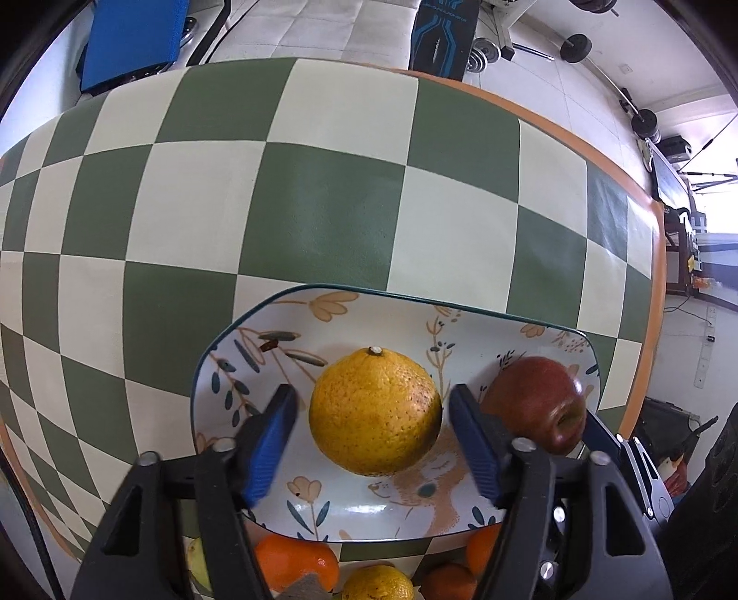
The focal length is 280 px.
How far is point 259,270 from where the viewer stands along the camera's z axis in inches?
5.35

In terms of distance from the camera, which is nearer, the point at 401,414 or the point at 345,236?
the point at 401,414

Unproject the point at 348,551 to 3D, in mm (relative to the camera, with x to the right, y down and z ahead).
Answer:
(-19, 195, 171)

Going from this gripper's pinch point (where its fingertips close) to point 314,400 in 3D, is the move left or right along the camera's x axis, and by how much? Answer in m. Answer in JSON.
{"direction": "left", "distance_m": 0.022}

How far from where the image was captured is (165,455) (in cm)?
13.6

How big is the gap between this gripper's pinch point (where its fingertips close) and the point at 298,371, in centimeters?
3.7

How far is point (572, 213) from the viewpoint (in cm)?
16.7

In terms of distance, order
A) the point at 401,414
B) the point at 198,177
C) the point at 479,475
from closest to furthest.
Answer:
1. the point at 479,475
2. the point at 401,414
3. the point at 198,177

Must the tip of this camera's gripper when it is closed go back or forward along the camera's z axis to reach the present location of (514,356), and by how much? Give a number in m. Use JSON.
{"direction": "forward", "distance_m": 0.027}

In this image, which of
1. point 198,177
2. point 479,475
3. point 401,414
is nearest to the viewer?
point 479,475

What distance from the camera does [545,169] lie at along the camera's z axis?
0.159 metres

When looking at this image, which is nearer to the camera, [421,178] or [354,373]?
[354,373]

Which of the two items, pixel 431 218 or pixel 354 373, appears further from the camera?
pixel 431 218

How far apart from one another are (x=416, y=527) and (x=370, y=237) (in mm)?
188

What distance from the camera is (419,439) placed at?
9.7 centimetres

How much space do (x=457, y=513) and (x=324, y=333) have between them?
0.162 meters

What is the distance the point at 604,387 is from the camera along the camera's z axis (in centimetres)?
20.1

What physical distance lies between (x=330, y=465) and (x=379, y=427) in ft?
0.258

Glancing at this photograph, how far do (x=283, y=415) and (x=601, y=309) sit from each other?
0.252m

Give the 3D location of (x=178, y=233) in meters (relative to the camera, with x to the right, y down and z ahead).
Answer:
(-0.105, -0.044, 0.124)

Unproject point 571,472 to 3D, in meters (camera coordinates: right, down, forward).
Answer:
(0.056, 0.045, 0.055)

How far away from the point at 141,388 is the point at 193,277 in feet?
0.270

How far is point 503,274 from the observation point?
0.161 metres

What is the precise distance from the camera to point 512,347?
0.152 metres

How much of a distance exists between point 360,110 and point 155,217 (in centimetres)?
13.3

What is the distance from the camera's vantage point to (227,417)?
0.409 feet

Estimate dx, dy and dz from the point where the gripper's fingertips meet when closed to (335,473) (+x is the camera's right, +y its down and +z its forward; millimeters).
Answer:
(-21, 61, 19)
